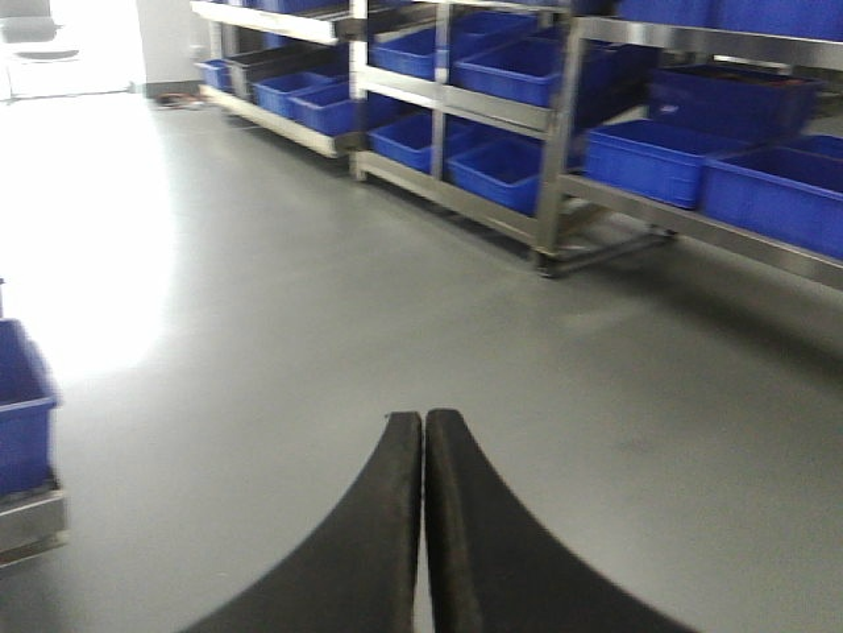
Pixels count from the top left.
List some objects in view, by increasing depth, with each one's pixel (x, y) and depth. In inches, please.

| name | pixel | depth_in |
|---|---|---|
| metal shelving rack | [33, 524] | 47.3 |
| metal shelving rack | [826, 271] | 66.2 |
| blue plastic bin | [793, 197] | 68.5 |
| blue plastic bin | [657, 161] | 79.6 |
| blue plastic bin | [736, 103] | 85.1 |
| blue plastic bin | [528, 70] | 105.1 |
| metal shelving rack | [444, 99] | 106.5 |
| blue plastic bin | [505, 172] | 113.2 |
| blue plastic bin | [407, 141] | 127.4 |
| blue plastic bin | [328, 110] | 130.2 |

